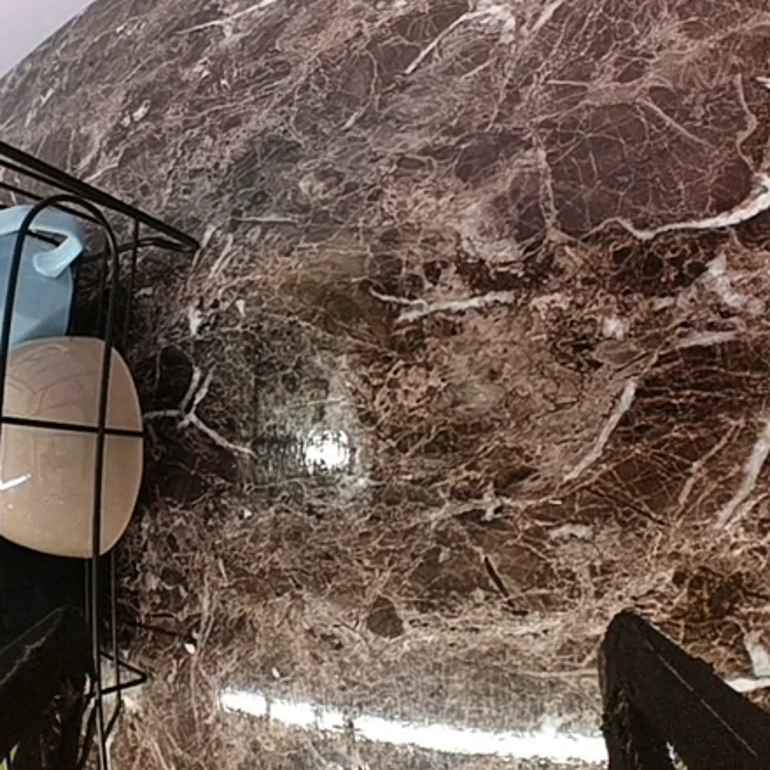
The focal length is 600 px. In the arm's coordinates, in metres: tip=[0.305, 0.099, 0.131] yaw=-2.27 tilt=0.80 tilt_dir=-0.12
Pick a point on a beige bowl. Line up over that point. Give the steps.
Beige bowl: pixel (48, 468)
Spot straight below the gripper: (519, 557)
Gap right in the image ≈ -0.176 m
Gap up in the image ≈ 0.031 m
Image right, in the arm's axes = (cos(yaw), sin(yaw)) = (cos(-2.27), sin(-2.27)) = (-0.644, -0.765)
Image up, in the arm's axes = (-sin(yaw), cos(yaw)) = (0.765, -0.644)
Move = gap right · image right + gap up · image up = -0.176 · (-0.644, -0.765) + 0.031 · (0.765, -0.644) = (0.137, 0.115) m
Target = tip + move = (0.305, 0.099) + (0.137, 0.115) = (0.442, 0.214) m
Distance to move = √(0.137² + 0.115²) = 0.179 m
Lined up before moving (within 0.02 m)? 0.179 ≥ 0.02, so no
